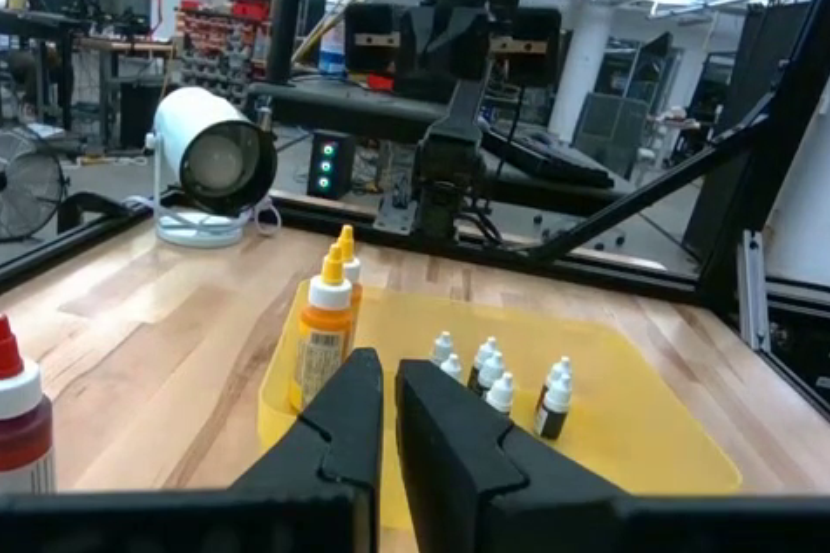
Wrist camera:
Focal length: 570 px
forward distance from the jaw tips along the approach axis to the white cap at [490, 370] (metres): 0.260
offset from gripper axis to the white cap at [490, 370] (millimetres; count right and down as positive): (+94, +144)
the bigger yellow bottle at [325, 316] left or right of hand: left
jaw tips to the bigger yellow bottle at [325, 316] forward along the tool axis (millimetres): 235
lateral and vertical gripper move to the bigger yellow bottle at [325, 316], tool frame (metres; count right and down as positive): (-0.023, +0.091)
